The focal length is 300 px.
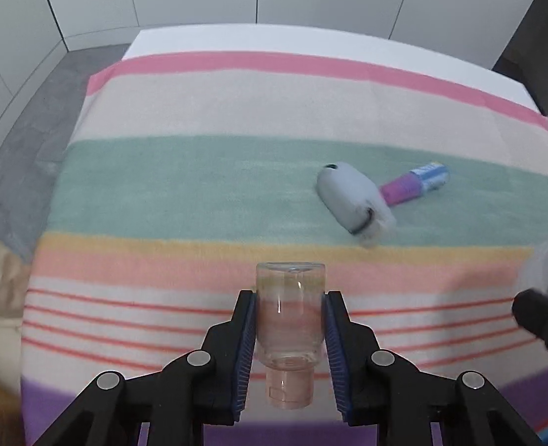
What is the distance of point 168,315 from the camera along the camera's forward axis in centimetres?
16.5

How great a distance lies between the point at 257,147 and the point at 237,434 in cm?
18.9

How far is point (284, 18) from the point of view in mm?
863

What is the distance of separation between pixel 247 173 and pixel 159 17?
1.072m

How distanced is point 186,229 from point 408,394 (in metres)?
0.159

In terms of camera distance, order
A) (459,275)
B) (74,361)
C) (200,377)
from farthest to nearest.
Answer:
(459,275) → (74,361) → (200,377)

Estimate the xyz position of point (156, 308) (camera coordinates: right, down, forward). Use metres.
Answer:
(-0.070, 0.050, 0.166)

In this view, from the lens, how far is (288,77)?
252 mm

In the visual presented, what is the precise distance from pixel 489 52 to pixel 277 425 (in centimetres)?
124.2

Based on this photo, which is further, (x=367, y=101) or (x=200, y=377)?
(x=367, y=101)

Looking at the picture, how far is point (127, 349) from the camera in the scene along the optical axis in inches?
6.06

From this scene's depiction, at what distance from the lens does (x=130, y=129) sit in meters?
0.220

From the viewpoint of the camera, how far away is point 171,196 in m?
0.196

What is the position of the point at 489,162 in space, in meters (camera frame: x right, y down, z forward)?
(0.202, -0.058, 0.229)

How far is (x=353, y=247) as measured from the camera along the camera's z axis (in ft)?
0.618

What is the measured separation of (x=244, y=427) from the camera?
141 millimetres

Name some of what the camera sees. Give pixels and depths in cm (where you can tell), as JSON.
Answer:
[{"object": "small clear glass bottle", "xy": [289, 321]}, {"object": "striped cloth", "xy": [200, 187], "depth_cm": 20.0}]

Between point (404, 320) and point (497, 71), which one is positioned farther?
point (497, 71)
